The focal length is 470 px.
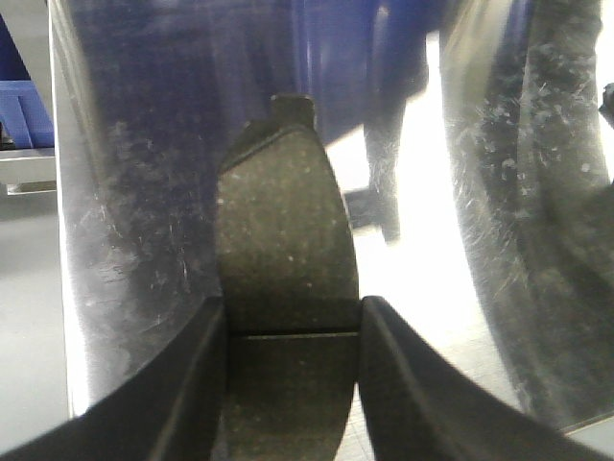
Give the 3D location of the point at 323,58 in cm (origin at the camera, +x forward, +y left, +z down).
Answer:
(41.1, -2.5, -13.1)

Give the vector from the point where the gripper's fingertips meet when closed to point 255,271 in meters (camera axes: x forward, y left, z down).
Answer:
(-0.011, 0.009, -0.016)

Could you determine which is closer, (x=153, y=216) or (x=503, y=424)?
(x=503, y=424)

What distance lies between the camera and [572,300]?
323mm

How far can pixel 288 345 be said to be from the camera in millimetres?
113

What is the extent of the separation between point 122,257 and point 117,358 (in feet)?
0.200

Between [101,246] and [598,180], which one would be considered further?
[598,180]

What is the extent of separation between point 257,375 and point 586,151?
0.388 meters

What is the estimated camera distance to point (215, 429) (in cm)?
9.8

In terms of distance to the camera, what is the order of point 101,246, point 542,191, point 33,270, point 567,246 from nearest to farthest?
1. point 101,246
2. point 567,246
3. point 542,191
4. point 33,270

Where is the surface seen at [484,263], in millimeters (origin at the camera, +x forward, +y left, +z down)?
(328, -129, 36)

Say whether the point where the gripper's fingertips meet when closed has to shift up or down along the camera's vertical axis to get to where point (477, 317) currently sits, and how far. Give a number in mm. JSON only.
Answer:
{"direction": "down", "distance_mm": 38}

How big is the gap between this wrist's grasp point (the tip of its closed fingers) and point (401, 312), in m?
0.198

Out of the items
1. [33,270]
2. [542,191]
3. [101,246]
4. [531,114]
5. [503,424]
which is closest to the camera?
[503,424]

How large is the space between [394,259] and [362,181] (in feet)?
0.213

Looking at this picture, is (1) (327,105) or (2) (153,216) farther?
(1) (327,105)

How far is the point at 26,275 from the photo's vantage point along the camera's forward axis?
105.1cm

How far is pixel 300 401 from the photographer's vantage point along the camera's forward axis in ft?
0.380

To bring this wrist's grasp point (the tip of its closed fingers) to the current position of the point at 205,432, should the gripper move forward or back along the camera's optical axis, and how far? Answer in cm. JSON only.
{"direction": "back", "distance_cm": 3.3}

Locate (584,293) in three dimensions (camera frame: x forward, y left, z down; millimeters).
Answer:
(327, -197, 56)

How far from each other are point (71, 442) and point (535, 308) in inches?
12.52

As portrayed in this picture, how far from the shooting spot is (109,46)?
38.4 centimetres

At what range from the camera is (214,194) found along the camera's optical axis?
0.327 m

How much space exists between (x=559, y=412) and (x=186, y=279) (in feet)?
0.778

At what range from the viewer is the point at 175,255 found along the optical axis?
301 mm

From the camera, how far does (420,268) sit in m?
0.320

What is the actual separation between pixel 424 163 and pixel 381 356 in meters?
0.290
